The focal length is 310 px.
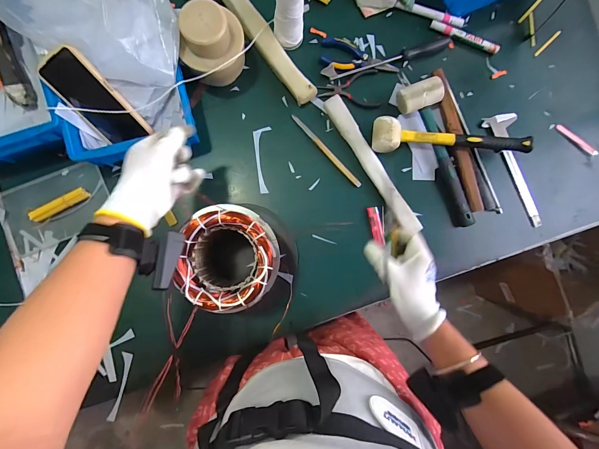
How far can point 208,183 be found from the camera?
57.8 centimetres

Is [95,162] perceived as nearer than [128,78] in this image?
No

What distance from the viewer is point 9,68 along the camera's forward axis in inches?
19.80

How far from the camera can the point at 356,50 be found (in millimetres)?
601

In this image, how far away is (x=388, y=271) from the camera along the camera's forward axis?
0.407 metres

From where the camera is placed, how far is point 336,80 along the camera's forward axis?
600mm

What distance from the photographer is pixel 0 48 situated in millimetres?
494

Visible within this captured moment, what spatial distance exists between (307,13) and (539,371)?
5.440ft

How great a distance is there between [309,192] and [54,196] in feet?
1.549

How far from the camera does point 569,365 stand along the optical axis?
4.477 ft

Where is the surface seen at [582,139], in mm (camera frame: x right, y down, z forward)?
(577, -174, 629)

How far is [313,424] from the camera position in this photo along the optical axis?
0.293 m

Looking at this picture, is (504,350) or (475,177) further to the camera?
(504,350)

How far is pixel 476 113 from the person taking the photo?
2.020 feet

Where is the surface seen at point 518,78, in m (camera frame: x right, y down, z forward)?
(0.437, -0.291, 0.615)

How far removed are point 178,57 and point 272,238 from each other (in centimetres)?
32.7

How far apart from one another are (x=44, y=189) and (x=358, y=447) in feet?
2.140

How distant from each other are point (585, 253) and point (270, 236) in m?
1.397

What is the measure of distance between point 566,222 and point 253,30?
713mm

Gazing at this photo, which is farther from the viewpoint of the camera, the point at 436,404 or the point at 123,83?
the point at 123,83

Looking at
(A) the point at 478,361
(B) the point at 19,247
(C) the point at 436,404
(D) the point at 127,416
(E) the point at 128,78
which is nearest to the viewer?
(A) the point at 478,361

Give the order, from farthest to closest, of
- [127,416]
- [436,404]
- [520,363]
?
[520,363]
[127,416]
[436,404]

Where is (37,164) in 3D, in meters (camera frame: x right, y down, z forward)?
(-0.495, -0.113, 0.583)
